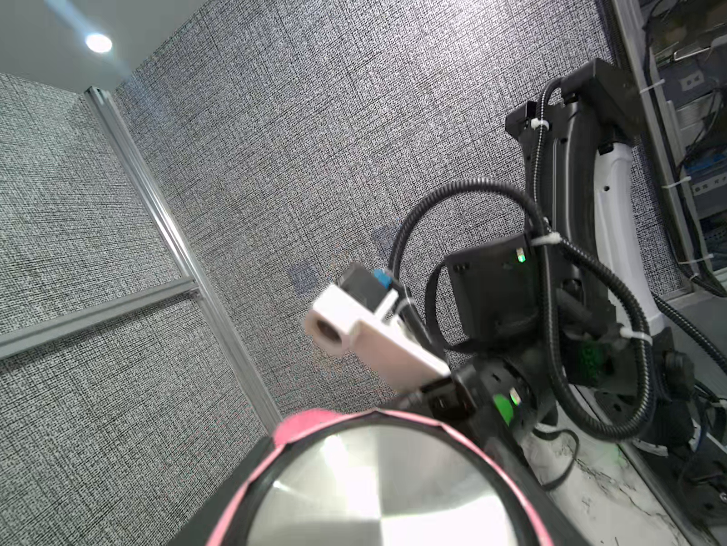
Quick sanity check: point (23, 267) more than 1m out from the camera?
no
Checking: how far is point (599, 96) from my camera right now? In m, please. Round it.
Close to 0.27m.
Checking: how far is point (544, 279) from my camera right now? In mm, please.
Approximately 210mm.
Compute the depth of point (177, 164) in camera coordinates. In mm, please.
I'd say 766mm.
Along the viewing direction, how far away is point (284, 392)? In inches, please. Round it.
It's 33in away.
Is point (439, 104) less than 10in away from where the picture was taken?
no
